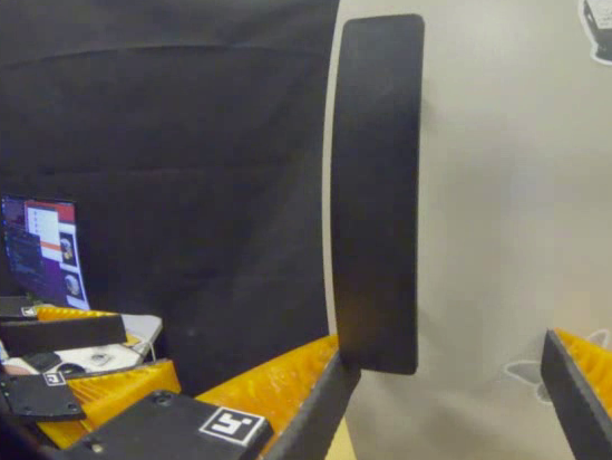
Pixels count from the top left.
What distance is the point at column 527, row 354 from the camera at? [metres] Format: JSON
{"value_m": 0.135}
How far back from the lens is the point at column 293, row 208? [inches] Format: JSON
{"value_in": 33.9}
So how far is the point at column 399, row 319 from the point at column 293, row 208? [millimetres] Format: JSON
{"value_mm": 750}
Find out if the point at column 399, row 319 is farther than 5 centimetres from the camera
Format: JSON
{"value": true}
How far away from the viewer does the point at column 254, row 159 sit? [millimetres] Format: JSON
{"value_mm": 938}
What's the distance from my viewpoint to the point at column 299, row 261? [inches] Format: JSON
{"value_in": 33.5}
